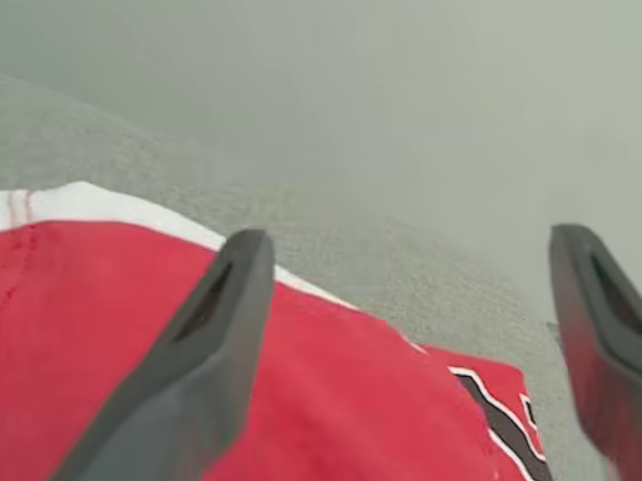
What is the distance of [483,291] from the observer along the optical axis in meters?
0.366

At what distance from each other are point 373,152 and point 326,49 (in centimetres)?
12.2

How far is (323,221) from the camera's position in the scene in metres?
0.341

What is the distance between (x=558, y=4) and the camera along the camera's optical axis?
0.548 m

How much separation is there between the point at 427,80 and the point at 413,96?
0.070 ft

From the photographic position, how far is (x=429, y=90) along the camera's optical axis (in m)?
0.616

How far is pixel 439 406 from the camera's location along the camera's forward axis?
207 mm

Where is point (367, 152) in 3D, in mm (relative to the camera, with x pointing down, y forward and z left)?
(-84, 672, -47)

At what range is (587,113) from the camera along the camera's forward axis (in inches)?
24.56

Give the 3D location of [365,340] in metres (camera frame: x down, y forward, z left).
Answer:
(0.030, 0.210, -0.014)

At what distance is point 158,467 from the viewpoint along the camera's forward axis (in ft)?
0.241

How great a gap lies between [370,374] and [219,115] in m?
0.483

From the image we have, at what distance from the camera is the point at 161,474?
7.3 centimetres

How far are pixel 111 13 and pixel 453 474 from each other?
1.651ft

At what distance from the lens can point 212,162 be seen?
1.076 feet

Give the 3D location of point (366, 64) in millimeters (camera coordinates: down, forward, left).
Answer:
(-152, 600, -41)

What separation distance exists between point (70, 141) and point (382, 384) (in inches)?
6.67

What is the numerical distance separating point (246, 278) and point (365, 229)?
257mm
